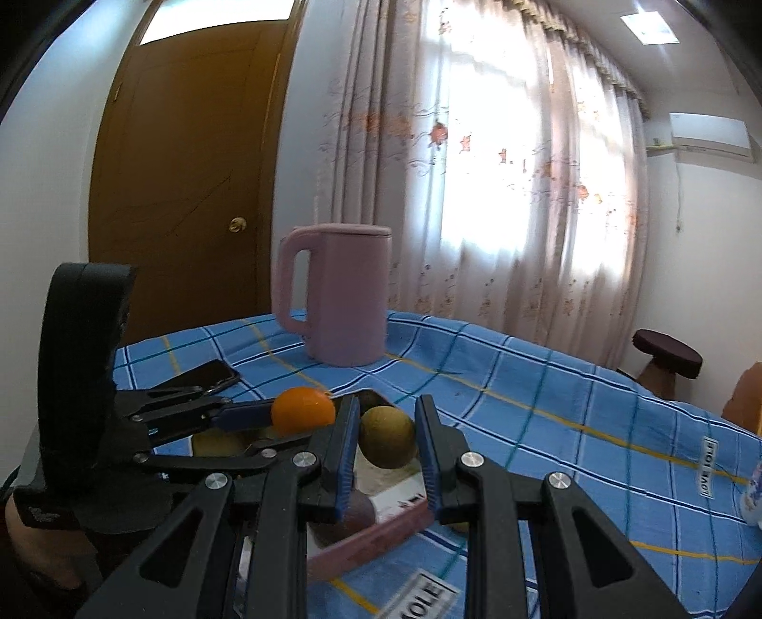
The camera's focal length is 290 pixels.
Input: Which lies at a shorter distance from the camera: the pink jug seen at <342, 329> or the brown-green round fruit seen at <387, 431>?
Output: the brown-green round fruit
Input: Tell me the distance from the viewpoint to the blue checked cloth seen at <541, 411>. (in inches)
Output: 13 inches
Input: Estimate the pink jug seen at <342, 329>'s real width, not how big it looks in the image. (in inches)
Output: 7 inches
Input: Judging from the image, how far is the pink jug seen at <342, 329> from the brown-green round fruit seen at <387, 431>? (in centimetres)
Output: 33 centimetres
